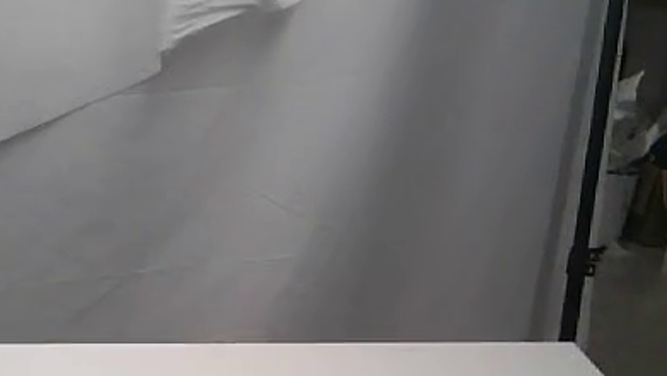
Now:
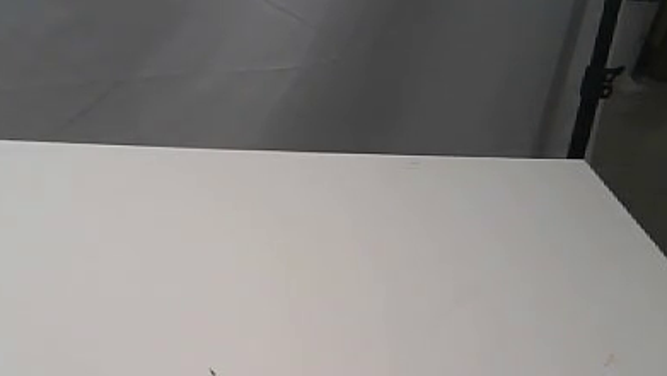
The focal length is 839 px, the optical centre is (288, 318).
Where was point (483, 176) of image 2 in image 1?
[476, 366]
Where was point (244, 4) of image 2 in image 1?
[244, 203]
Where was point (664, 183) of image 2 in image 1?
[662, 345]
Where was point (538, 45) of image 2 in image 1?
[521, 230]
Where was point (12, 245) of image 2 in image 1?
out of view
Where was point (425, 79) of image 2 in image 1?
[417, 263]
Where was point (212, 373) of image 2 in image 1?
out of view
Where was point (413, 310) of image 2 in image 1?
out of view
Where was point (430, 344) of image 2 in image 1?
out of view
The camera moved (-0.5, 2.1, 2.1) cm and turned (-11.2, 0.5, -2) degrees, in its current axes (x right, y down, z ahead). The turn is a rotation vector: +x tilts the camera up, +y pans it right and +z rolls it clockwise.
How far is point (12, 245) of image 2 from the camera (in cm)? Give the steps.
Match in image 1: out of view, so can't triangulate
Depth ≈ 53.1 cm
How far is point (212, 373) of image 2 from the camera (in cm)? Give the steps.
Match in image 1: out of view, so can't triangulate
Depth ≈ 43.3 cm
